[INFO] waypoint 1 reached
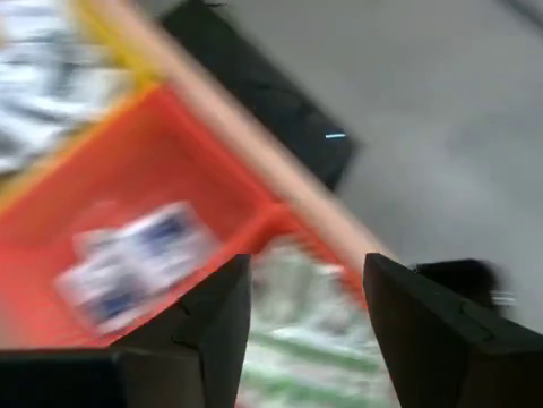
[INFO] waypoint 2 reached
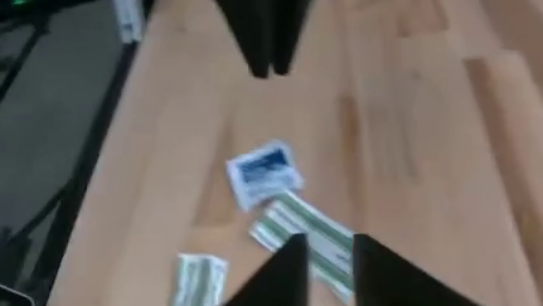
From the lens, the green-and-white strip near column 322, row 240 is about 26.5 cm away.
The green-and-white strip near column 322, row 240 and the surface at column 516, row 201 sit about 12.6 cm from each other.
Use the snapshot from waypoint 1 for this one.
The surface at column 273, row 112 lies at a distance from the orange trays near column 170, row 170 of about 40.0 cm.
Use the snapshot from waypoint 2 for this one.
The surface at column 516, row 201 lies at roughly 24.8 cm from the camera.
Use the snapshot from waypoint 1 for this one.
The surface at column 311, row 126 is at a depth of 63.6 cm.
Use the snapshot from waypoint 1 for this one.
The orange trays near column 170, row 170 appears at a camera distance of 26.4 cm.
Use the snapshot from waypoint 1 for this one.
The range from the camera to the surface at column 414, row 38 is 125.4 cm.
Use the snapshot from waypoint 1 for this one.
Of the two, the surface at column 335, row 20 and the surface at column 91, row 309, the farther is the surface at column 335, row 20.
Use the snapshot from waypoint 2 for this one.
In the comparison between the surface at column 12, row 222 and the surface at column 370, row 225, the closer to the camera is the surface at column 370, row 225.
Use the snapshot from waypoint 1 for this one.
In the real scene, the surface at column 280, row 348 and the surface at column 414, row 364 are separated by 13.1 cm, point to point.
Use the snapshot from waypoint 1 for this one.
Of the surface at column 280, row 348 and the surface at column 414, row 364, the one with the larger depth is the surface at column 280, row 348.
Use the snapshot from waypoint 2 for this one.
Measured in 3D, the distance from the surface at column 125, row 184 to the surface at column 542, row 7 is 38.5 cm.
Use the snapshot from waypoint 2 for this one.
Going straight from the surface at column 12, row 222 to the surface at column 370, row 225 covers 29.6 cm.
